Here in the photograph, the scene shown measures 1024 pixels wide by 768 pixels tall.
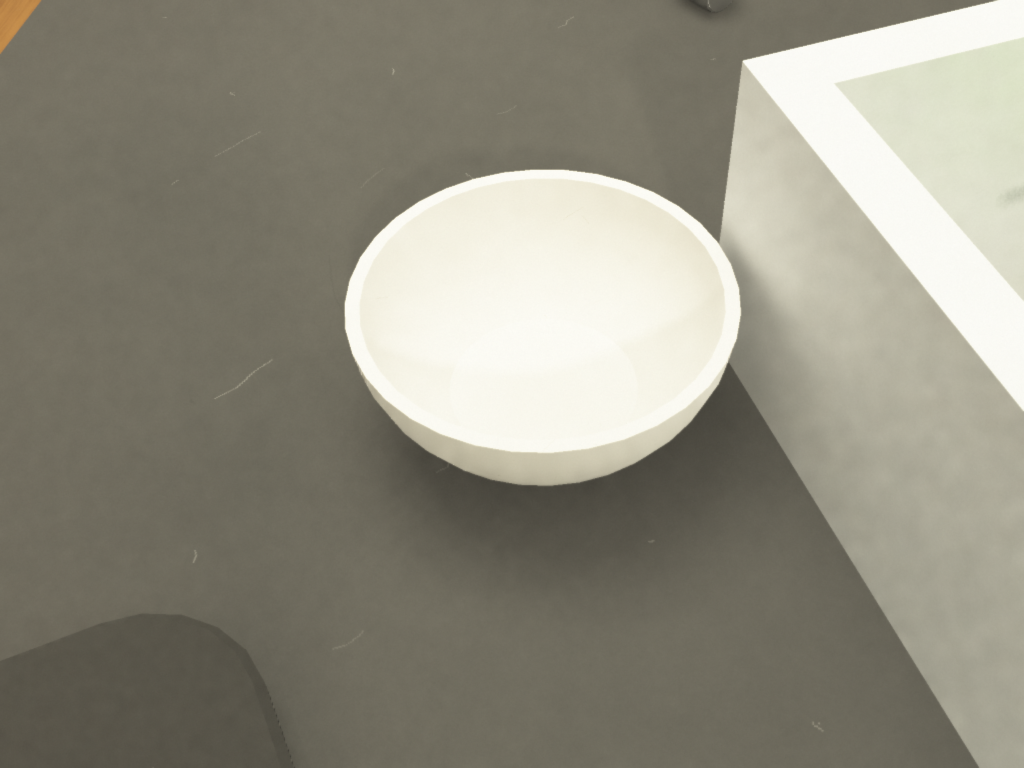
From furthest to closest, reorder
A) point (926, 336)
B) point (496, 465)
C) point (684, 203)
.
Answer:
1. point (684, 203)
2. point (496, 465)
3. point (926, 336)

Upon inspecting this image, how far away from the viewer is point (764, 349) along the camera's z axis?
0.265 meters

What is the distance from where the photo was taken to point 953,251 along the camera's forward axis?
201mm

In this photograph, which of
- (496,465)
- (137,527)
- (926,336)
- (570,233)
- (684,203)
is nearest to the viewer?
(926,336)

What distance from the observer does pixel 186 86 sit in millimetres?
365

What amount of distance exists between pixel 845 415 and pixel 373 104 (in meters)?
0.181

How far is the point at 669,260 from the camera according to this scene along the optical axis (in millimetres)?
277

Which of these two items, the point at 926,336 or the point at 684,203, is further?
the point at 684,203

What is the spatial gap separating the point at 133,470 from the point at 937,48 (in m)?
0.188

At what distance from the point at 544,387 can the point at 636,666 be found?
0.228 ft

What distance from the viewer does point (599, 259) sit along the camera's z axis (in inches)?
11.37

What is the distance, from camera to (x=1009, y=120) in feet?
0.838

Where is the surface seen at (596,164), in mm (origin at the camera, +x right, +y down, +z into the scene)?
(23, -60, 335)

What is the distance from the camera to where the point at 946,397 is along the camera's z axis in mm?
198

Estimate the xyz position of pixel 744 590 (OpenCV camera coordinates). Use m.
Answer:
(0.047, 0.041, 0.247)

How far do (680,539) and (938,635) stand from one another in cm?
5.5

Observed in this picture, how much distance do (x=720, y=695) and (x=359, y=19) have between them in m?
0.246

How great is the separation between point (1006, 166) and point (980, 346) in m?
0.096

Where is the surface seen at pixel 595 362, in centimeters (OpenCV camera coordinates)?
(1.9, -0.5, 28.3)

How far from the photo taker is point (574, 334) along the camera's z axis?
28.9 centimetres

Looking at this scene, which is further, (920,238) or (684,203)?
(684,203)

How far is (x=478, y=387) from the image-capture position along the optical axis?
0.915 ft

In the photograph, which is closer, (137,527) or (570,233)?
(137,527)
